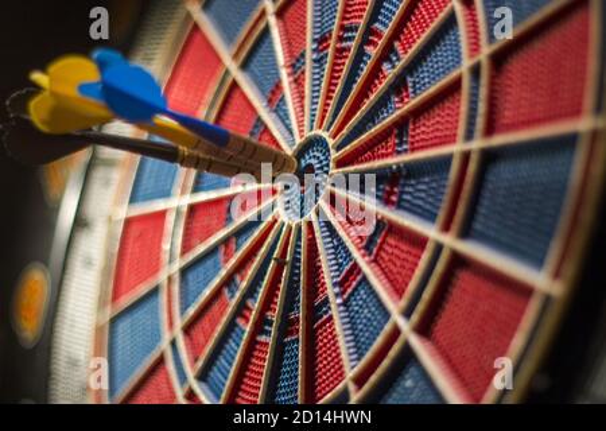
- the dart stuck in board at pixel x=136, y=105 width: 1.3 in.
- width (the yellow dart flight): 1.3 in.
- viewer distance to the dart stuck in board at pixel x=136, y=105: 20.3 in.
